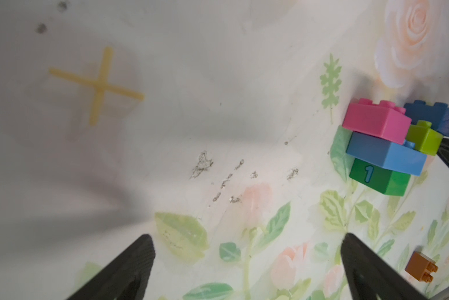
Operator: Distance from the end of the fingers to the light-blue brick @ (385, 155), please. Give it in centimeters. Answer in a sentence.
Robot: The light-blue brick @ (385, 155) sits 11.6 centimetres from the gripper's fingertips.
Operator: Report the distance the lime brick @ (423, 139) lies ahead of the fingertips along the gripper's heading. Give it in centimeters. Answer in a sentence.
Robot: Projected onto the approach axis, the distance from the fingertips to the lime brick @ (423, 139) comes to 7.8 centimetres.
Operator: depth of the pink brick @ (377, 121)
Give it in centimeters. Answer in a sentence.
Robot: The pink brick @ (377, 121) lies at roughly 13.7 centimetres from the camera.
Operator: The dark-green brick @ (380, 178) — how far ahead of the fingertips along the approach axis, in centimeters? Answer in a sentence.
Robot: The forward distance from the fingertips along the tool axis to the dark-green brick @ (380, 178) is 6.3 centimetres.
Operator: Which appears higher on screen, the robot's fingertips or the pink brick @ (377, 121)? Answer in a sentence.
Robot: In the shot, the pink brick @ (377, 121) appears higher than the robot's fingertips.
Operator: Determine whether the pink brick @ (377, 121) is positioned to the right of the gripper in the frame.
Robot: Yes
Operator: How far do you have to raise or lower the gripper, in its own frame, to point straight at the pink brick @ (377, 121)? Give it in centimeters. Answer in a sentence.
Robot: The TCP, moving up or down in gripper coordinates to center on the pink brick @ (377, 121), needs to go 3.5 centimetres up.
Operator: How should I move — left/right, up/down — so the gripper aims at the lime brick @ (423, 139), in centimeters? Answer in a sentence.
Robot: The alignment correction needed for the lime brick @ (423, 139) in the gripper's frame is 14.2 centimetres right and 1.4 centimetres up.
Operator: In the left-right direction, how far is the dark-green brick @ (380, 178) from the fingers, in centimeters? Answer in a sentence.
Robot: The lateral move that lines the hand up with the dark-green brick @ (380, 178) is 10.6 centimetres right.
